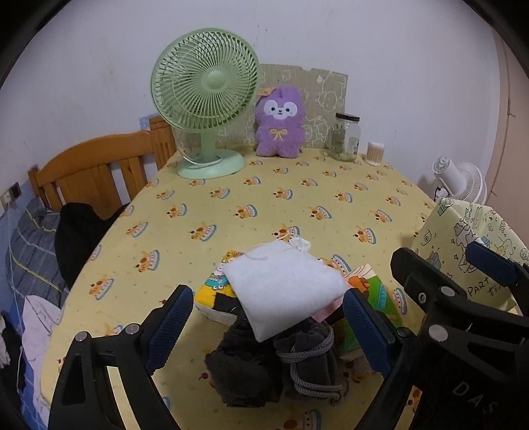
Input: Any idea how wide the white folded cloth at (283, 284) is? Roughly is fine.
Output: 7 cm
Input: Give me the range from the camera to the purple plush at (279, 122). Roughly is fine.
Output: 49 cm
